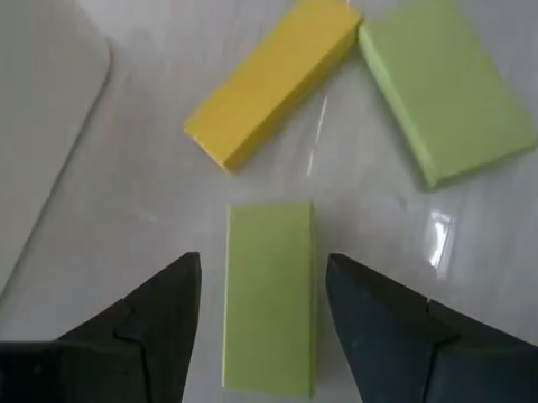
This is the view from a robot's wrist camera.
**Question:** Estimate how far the yellow block seen at [232, 123] sits to the left or right of the gripper tips. Reply in plain English.
**Answer:** The arm's lateral step to align the jaws with the yellow block seen at [232, 123] is 1.0 centimeters left.

**Question:** How far are you from the green block seen at [464, 119]? Measure from the fingertips. Reply in plain English.
**Answer:** The straight-line distance between the gripper tips and the green block seen at [464, 119] is 7.6 centimeters.

**Question:** How far forward along the gripper's pointing direction does the yellow block seen at [232, 123] sit relative to the gripper's fingertips? Reply in plain English.
**Answer:** The forward offset of the yellow block seen at [232, 123] from the gripper's fingertips along the gripper's pointing direction is 3.3 centimeters.

**Question:** in the cam frame, jaws up or down toward the yellow block seen at [232, 123]
Reply in plain English.
**Answer:** In my own camera frame, to point at the yellow block seen at [232, 123] I have to go up.

